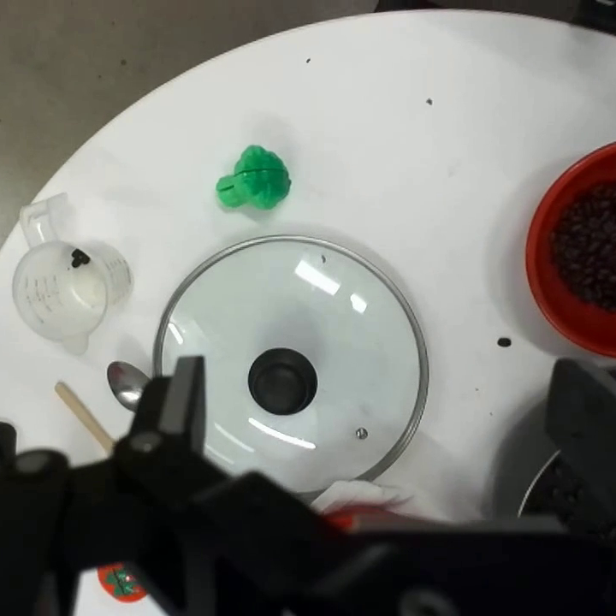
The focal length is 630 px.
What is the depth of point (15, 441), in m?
0.643
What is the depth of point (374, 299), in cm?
55.0
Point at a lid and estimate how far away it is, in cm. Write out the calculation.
Location: (295, 319)
Endpoints: (227, 249), (366, 478)
Size in the image = √((366 − 227)² + (478 − 249)²) = 268 px
Actual size ≈ 24.6 cm
Depth = focal length × actual size / size in the image = 630 × 24.6 / 268 = 57.8 cm
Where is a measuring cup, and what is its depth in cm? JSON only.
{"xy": [71, 279], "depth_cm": 59.3}
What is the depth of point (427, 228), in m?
0.532
